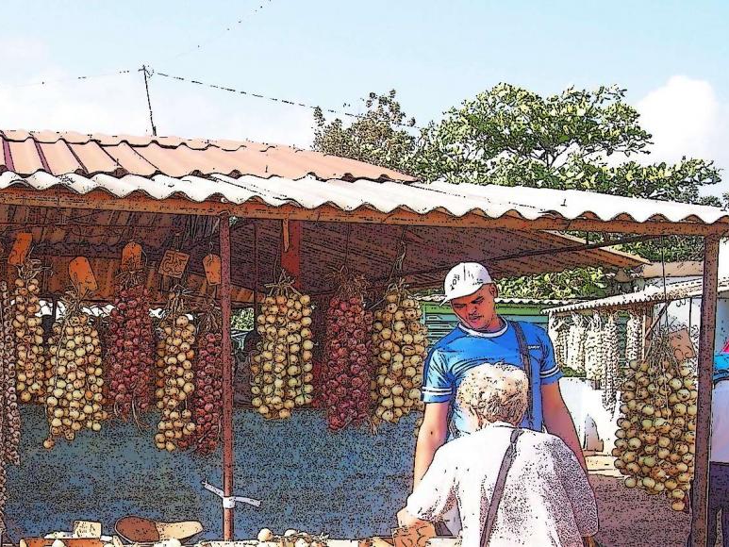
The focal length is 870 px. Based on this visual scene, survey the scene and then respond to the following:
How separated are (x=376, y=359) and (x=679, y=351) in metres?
1.76

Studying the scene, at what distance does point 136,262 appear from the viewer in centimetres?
519

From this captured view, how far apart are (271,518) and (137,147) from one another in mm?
2722

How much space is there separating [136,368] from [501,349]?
223 centimetres

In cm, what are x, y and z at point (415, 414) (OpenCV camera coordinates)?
(33, 92, 572)

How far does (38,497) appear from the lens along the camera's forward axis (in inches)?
210

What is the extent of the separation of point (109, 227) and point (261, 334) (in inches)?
77.7

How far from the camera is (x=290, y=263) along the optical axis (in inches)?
221

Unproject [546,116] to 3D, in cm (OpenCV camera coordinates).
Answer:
(377, -325, 1810)

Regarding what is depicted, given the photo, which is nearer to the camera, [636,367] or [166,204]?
[166,204]

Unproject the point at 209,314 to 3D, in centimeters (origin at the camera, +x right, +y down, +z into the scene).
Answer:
(-89, 24, 506)

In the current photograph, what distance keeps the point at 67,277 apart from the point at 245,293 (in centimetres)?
289

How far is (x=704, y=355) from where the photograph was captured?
4415 mm

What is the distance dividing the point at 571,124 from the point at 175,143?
13051 millimetres

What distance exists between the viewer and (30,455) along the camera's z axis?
5.36m

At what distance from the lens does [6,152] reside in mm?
5308

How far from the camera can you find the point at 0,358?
4683 millimetres

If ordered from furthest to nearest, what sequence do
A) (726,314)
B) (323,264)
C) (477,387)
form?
(726,314) → (323,264) → (477,387)

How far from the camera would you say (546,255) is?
20.1 feet

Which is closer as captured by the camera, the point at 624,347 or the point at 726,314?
the point at 726,314

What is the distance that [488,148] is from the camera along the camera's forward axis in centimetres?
1867

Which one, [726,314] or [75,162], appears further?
[726,314]

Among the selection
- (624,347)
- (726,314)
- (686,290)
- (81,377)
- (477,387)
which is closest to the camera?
(477,387)
